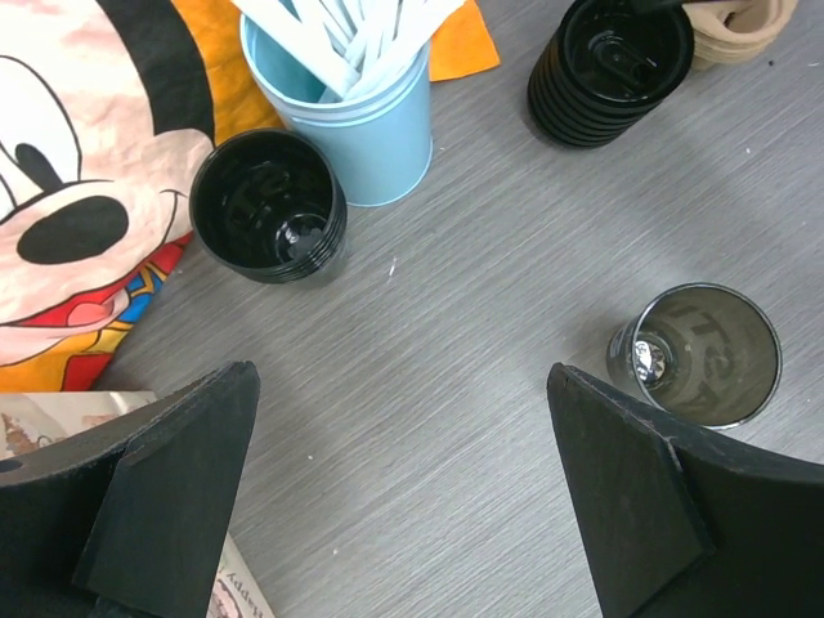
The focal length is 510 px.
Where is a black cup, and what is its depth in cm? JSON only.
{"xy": [610, 63], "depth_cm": 34.8}
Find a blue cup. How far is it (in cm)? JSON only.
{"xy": [374, 138], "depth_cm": 30.8}
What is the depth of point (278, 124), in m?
0.392
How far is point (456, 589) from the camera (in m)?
0.376
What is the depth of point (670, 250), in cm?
40.4
